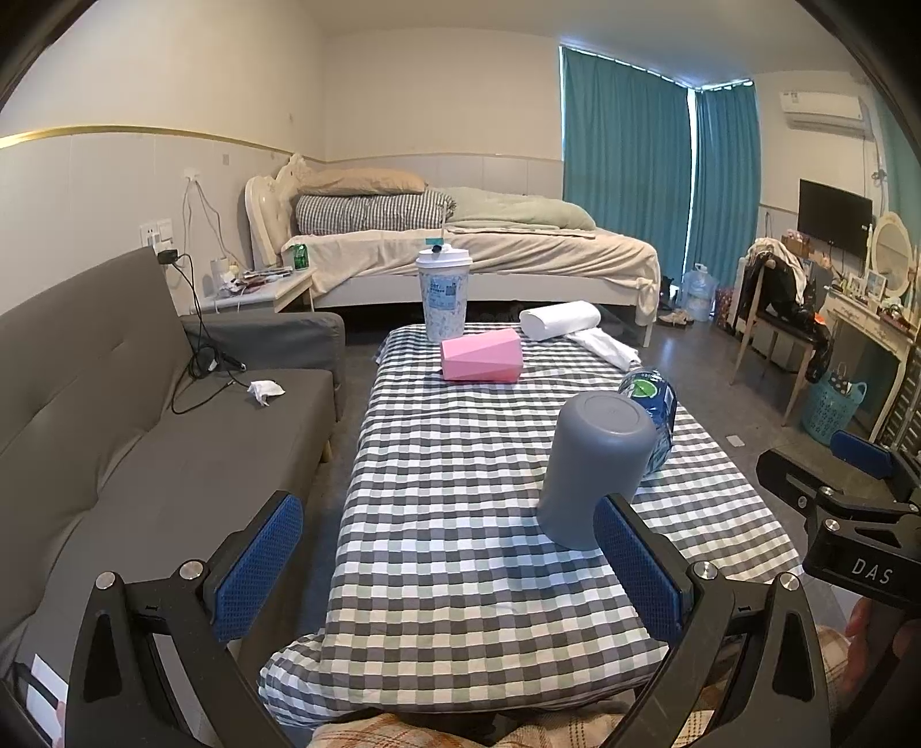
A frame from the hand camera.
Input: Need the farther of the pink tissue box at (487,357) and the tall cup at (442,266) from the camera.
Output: The tall cup is farther.
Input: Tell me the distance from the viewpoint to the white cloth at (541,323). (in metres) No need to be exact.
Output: It's roughly 0.55 metres from the lens.
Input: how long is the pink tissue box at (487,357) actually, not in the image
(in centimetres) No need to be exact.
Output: About 10 centimetres, I think.
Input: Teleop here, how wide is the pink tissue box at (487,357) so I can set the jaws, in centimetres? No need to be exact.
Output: About 6 centimetres, judging by the image.
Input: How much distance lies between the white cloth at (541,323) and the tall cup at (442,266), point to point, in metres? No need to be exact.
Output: Roughly 0.18 metres.
